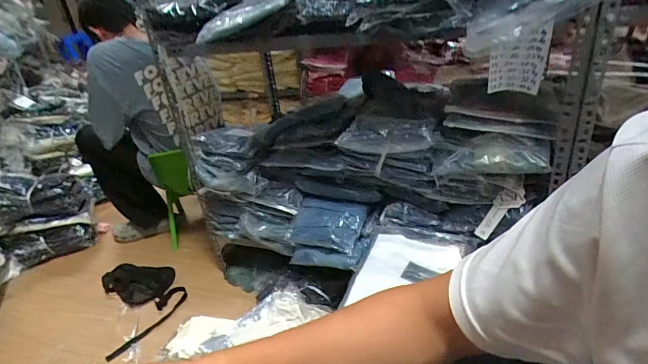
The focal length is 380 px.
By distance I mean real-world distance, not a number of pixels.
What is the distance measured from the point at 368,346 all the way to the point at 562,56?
2.177 feet

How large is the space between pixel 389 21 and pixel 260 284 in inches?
34.93

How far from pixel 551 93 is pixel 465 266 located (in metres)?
0.560

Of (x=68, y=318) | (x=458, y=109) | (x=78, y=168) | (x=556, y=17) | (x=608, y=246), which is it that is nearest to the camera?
(x=608, y=246)

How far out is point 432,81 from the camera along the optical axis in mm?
2039

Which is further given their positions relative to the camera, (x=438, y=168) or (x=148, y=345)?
(x=148, y=345)

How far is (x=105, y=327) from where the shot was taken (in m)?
1.166

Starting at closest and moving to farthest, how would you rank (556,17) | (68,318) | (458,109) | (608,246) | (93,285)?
(608,246), (556,17), (458,109), (68,318), (93,285)

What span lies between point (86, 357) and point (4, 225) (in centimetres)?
70.0

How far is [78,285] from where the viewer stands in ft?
4.385

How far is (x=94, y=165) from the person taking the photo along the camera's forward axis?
153.4cm

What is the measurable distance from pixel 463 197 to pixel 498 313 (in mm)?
626

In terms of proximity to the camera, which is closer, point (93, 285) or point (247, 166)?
point (247, 166)

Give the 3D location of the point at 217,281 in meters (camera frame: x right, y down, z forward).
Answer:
(-0.363, 0.338, 1.296)

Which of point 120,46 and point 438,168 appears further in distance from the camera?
point 120,46

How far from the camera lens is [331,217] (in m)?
1.045

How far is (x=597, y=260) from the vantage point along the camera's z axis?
22.4cm

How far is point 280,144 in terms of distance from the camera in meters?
1.112

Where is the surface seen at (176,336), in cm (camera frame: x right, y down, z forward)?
(-41.9, 43.8, 108.0)

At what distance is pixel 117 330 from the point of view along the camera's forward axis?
1150mm

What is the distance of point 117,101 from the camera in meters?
1.292

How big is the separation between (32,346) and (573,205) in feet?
4.753

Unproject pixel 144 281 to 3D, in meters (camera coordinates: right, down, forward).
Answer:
(-0.625, 0.344, 1.322)
